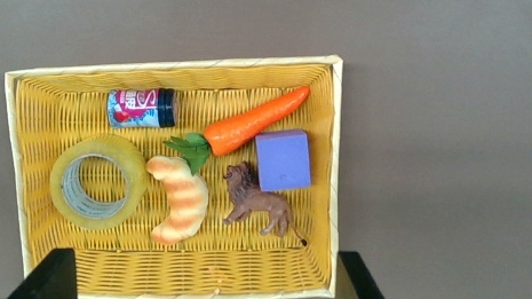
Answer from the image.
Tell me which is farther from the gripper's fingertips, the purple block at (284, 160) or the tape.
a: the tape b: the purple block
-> a
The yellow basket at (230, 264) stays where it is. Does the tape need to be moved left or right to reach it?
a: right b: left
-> a
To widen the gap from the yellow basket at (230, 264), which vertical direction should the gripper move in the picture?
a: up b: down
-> a
